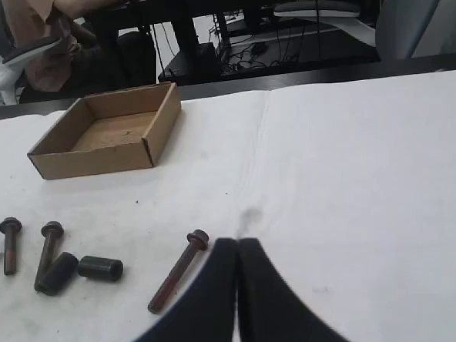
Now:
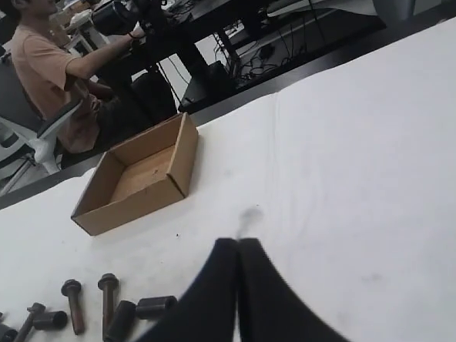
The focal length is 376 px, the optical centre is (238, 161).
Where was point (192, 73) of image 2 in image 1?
[181, 46]
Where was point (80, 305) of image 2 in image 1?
[16, 246]
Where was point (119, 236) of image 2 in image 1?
[74, 187]
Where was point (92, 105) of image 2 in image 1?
[69, 47]
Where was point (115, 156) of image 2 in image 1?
[88, 105]
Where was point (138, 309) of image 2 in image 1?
[80, 265]
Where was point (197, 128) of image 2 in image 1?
[181, 102]
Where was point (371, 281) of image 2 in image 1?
[321, 293]
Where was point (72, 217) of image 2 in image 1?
[29, 154]
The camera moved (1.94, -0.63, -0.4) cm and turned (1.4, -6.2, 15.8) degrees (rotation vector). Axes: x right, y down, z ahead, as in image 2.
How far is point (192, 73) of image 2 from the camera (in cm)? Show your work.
Match in image 1: (181, 46)
Lens distortion: small
Corrected for the turn = (181, 46) rotated by (-1.4, 6.2, -15.8) degrees = (195, 71)
Disparity in x = 195 - 192 = 3 px, too small to triangulate
Depth ≈ 206.7 cm
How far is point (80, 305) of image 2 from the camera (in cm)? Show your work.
Match in image 1: (16, 246)
Lens distortion: small
Corrected for the turn = (16, 246) rotated by (-1.4, 6.2, -15.8) degrees = (97, 300)
Disparity in x = 97 - 80 = 17 px
Pixels from centre = 97 - 238 = -141 px
Depth = (focal length * move right - pixels from centre * move ahead) / disparity = (376 * 1.94 - (-141) * (-0.4)) / 17 = (729.44 - 56.4) / 17 = 673.04 / 17 = 39.6 cm
